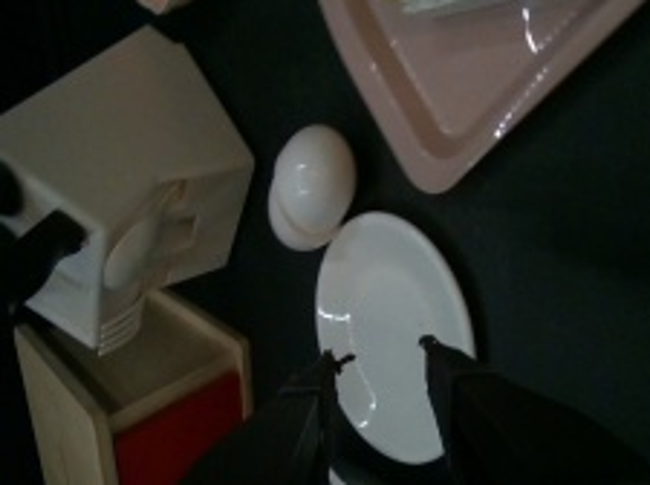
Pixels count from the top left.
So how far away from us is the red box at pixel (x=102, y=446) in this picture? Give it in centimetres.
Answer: 26.3 centimetres
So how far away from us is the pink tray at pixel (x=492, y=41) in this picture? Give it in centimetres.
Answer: 17.1 centimetres
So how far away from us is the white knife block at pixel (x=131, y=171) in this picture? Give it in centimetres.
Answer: 23.0 centimetres
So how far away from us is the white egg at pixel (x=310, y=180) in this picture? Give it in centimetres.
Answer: 20.8 centimetres
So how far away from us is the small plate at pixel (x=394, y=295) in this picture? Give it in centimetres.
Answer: 22.6 centimetres
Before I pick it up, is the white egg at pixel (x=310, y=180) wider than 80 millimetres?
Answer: no
